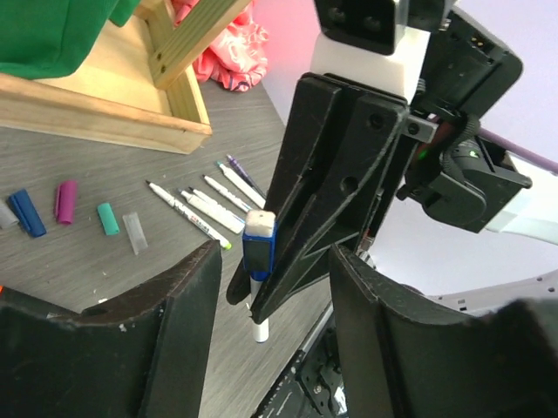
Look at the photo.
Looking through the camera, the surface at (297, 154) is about eighteen centimetres away.
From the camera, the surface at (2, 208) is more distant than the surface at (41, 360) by twenty-three centimetres.
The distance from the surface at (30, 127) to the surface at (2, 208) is nine centimetres.
